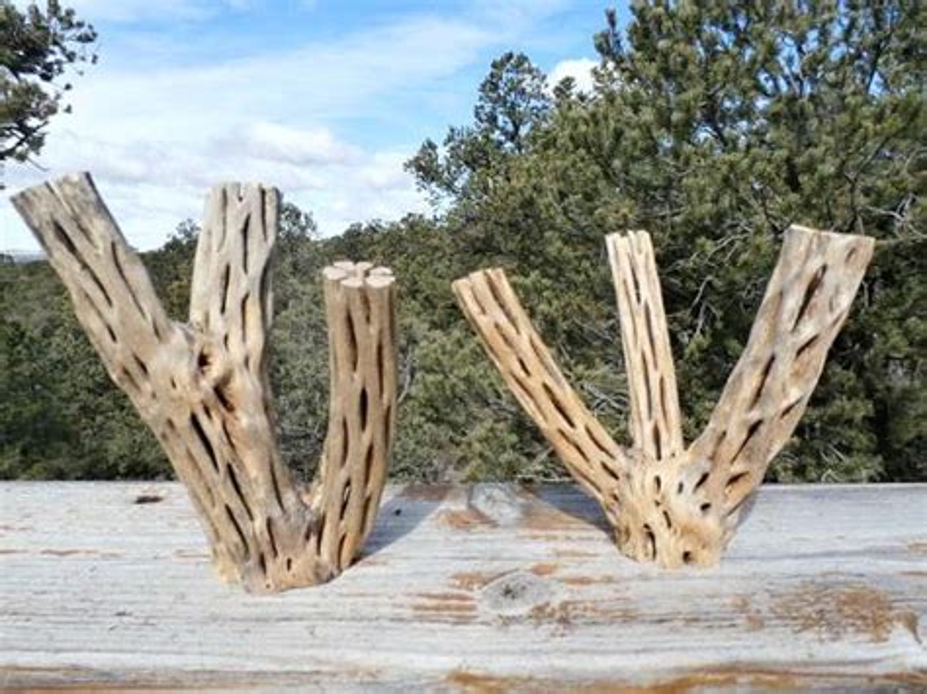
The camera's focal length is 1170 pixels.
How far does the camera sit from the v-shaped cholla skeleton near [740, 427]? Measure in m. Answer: I'd estimate 0.639 m.
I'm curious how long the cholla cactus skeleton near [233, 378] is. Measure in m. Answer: 0.234 m.
